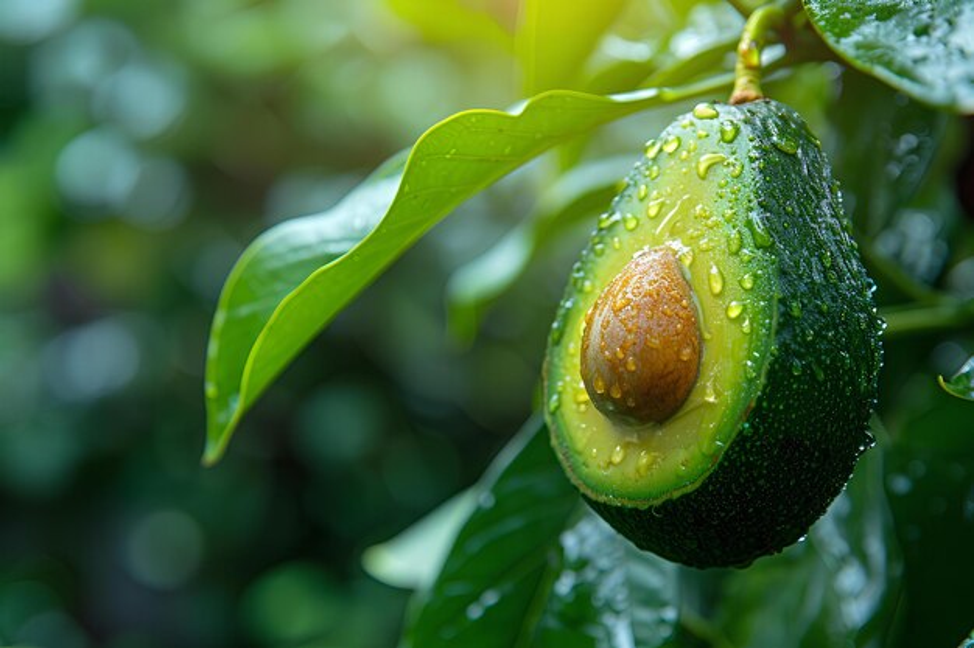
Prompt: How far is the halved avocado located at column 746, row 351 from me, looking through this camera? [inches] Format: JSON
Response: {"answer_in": 14.9}

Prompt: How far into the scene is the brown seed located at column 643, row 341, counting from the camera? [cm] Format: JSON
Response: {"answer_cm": 38.4}

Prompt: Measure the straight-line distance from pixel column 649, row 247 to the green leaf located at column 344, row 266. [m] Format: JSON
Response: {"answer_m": 0.084}

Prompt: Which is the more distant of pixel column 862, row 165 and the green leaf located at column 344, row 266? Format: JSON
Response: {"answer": "pixel column 862, row 165"}

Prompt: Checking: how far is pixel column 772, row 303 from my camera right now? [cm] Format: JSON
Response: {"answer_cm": 37.8}

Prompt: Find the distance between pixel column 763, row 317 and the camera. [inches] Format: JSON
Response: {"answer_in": 14.9}

